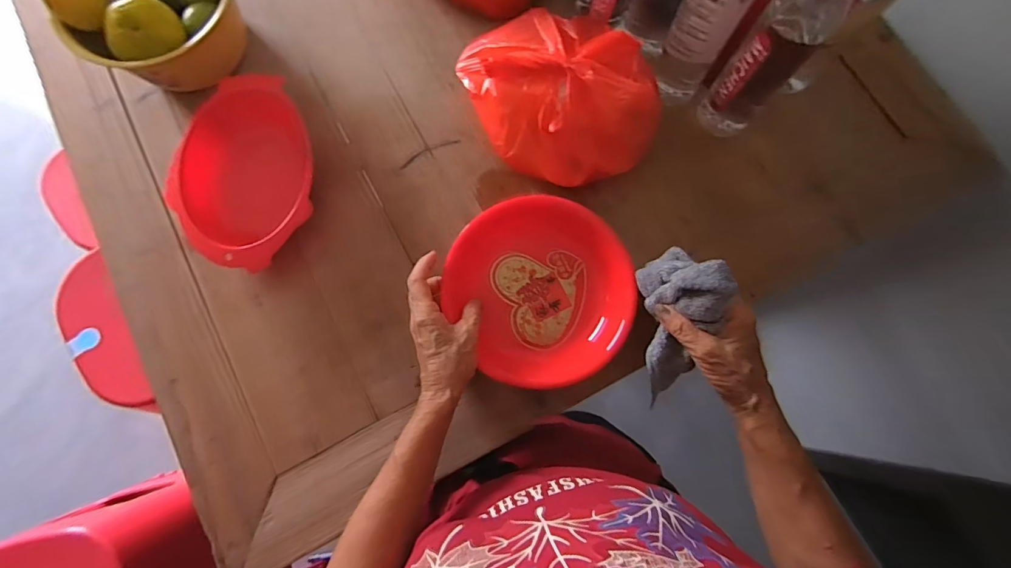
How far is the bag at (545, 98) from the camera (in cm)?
49.2
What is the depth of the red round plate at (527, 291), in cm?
45.6
